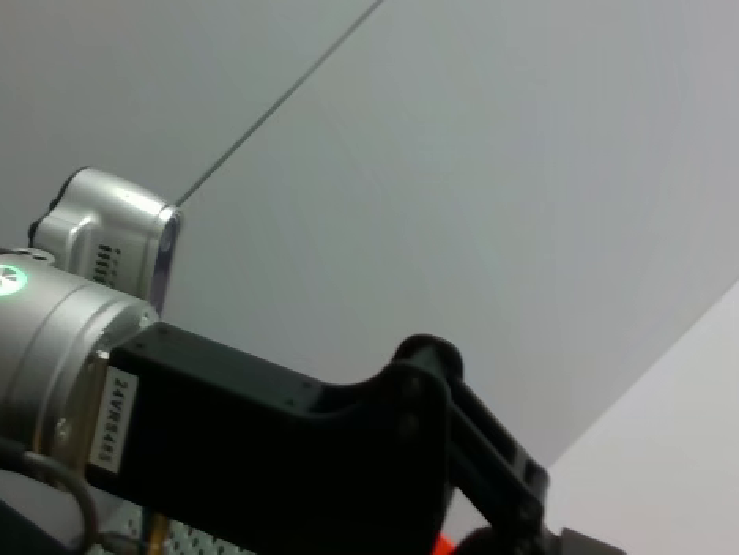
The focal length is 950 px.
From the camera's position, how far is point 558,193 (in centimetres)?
76.3

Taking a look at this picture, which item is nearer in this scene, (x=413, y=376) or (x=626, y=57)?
(x=413, y=376)

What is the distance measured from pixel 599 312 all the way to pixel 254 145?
328 mm

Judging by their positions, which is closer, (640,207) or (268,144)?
(268,144)

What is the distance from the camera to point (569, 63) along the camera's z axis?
2.415 ft

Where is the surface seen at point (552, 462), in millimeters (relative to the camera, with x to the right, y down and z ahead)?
(157, 160, 832)

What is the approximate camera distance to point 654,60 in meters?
0.760

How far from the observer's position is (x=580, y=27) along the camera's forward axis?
73.1 cm

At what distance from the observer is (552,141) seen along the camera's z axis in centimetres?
74.9

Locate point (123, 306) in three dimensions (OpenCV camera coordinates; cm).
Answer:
(-7.0, 0.8, 27.0)

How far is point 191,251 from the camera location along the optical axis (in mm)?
677

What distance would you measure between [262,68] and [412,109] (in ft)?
0.381

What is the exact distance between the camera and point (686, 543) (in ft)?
2.355

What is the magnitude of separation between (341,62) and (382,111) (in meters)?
0.047

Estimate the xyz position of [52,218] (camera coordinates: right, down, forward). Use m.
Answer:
(-0.115, -0.022, 0.344)

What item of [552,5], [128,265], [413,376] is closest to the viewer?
[413,376]

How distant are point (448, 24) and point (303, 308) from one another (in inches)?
9.18

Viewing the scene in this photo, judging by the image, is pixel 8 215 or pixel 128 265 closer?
pixel 128 265

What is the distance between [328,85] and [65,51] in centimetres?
18.0

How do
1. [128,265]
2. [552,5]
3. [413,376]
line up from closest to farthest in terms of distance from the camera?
[413,376] < [128,265] < [552,5]

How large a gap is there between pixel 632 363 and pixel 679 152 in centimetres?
18.2

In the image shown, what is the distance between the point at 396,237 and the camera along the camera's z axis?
72.7 centimetres

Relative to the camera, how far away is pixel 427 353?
0.806 ft
